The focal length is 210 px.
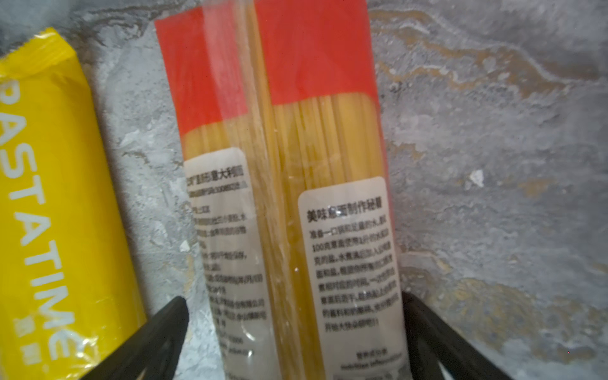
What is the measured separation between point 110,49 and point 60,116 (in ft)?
0.144

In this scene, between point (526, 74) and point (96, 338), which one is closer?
point (526, 74)

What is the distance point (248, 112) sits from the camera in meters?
0.074

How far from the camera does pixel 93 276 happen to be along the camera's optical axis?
0.363ft

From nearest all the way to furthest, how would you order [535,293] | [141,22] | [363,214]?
[363,214] < [535,293] < [141,22]

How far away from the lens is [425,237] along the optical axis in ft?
0.320

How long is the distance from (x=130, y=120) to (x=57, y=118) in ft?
0.103

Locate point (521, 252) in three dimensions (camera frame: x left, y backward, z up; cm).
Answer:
(-9.9, -9.1, -2.6)

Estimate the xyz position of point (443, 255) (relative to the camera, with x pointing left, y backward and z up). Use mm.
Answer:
(-69, -97, -29)

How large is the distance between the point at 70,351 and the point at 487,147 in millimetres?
220

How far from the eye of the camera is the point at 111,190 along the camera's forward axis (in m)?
0.121

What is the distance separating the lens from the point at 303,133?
0.071 m

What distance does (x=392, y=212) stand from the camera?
100mm

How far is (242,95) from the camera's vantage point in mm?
75

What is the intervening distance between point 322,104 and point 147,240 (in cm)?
12.1

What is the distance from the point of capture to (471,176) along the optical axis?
93mm

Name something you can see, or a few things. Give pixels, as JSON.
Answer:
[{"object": "red-ended bag", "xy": [296, 165]}]

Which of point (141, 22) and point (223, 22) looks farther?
point (141, 22)
